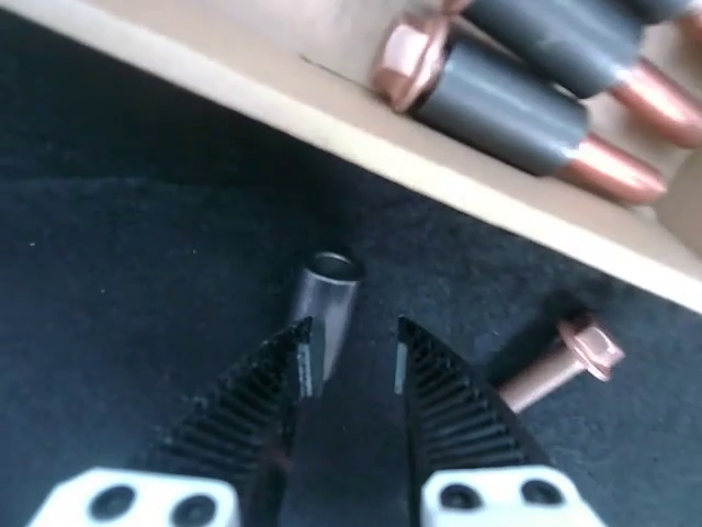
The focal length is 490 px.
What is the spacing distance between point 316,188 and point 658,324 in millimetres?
112

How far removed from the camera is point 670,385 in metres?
0.163

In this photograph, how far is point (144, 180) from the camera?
0.445 feet

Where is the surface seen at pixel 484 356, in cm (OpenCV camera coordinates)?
(3.9, 3.0, 15.9)

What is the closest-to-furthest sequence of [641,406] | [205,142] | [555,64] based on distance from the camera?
[555,64], [205,142], [641,406]

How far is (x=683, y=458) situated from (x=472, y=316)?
0.101 metres

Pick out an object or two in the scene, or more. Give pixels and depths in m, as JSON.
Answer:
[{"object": "loose sleeve", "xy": [329, 288], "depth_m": 0.133}, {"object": "bare bolt", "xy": [559, 368], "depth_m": 0.147}, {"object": "cloth", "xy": [110, 275], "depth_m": 0.148}]

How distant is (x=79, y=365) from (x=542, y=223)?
0.152 meters

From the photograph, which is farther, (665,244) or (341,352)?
(341,352)

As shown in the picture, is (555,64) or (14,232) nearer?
(555,64)

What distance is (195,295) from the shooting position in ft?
0.495

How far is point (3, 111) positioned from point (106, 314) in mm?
63

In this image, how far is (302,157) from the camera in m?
0.132

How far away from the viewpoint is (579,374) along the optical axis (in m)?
0.161

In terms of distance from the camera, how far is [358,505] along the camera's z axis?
0.191 m

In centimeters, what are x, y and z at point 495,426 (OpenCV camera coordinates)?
(2.4, 3.0, 9.2)

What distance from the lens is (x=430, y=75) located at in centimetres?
9.7

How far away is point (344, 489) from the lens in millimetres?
187
